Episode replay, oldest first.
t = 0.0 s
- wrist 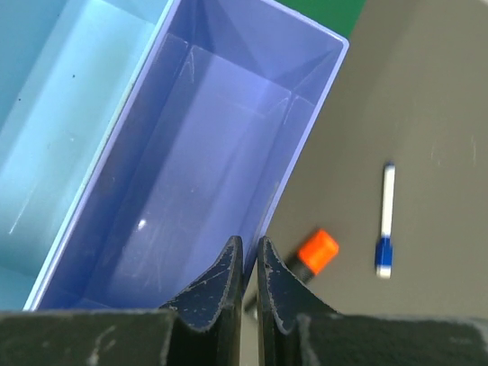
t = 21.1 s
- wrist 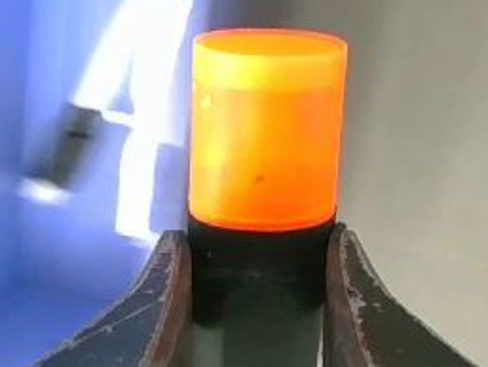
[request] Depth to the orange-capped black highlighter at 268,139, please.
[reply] 12.0 cm
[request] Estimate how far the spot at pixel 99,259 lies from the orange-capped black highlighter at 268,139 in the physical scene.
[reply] 19.0 cm
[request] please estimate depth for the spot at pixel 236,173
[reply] 12.3 cm
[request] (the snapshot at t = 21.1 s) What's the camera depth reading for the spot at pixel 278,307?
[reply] 13.2 cm
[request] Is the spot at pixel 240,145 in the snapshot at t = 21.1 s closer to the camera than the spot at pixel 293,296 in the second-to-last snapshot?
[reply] No
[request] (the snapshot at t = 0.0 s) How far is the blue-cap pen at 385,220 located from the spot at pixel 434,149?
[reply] 9.6 cm
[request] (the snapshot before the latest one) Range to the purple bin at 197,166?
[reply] 20.8 cm
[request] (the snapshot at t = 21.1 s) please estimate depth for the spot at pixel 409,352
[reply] 8.7 cm
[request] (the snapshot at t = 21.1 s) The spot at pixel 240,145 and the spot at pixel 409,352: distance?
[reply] 4.7 cm
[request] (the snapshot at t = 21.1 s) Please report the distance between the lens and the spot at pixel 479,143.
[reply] 25.6 cm
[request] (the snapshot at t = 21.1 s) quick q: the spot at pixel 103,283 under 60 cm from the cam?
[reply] Yes
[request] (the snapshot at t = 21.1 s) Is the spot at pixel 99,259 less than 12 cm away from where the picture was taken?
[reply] No
